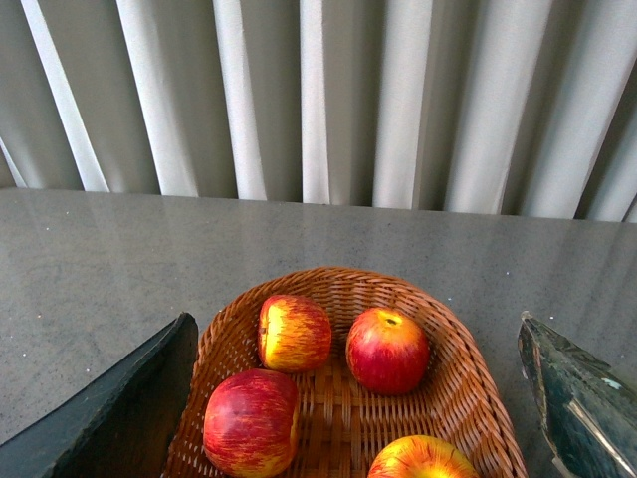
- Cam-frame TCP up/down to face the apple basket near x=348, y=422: down
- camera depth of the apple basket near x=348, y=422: 325 mm
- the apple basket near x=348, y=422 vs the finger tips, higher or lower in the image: lower
